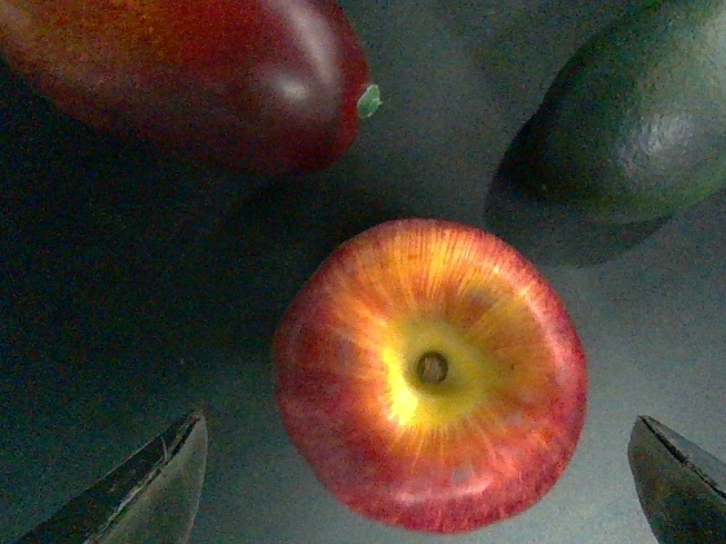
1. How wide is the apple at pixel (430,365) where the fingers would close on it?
7.0 cm.
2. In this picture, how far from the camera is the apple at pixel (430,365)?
11.1 cm.
